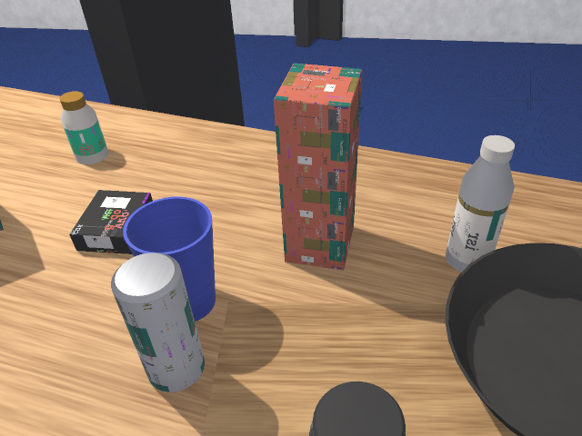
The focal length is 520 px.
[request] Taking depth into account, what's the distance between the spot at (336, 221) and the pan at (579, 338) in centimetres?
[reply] About 26.9 cm
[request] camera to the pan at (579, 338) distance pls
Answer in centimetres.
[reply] About 49.5 cm
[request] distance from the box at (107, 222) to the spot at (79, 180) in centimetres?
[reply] About 14.6 cm
